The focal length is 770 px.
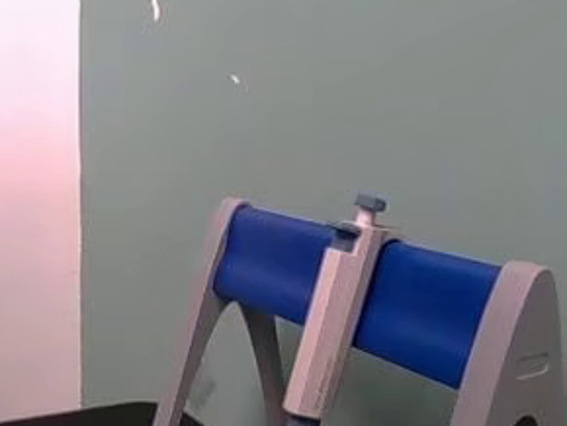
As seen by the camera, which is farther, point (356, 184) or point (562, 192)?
point (356, 184)

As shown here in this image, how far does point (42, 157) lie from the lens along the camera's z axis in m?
1.053

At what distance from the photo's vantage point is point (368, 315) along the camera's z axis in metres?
0.455

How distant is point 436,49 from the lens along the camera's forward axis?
0.551m

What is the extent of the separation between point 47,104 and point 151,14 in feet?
0.762

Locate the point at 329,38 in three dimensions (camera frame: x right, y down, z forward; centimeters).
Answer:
(3.8, -14.0, 64.6)

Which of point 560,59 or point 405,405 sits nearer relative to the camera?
point 560,59

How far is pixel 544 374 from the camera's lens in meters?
0.392

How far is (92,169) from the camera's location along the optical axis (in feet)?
3.467

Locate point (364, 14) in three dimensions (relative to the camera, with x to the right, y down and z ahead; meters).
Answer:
(0.063, -0.150, 0.612)

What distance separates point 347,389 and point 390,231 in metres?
0.220

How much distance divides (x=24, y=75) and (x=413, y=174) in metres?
0.645

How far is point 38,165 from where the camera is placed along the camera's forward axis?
1051 mm

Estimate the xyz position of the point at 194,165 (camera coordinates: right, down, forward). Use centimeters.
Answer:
(-9.3, -4.9, 83.2)

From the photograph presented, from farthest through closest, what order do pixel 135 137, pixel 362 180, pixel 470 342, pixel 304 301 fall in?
pixel 135 137 → pixel 362 180 → pixel 304 301 → pixel 470 342

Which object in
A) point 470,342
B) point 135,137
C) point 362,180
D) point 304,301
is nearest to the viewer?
point 470,342

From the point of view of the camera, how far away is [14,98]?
1.025 metres

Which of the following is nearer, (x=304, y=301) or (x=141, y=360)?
(x=304, y=301)

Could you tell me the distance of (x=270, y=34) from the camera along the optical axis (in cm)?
71.3

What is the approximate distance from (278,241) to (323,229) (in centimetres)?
4.6

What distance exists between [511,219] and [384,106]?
147mm

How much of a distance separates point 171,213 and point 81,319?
1.061ft

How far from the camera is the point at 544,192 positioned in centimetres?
47.5
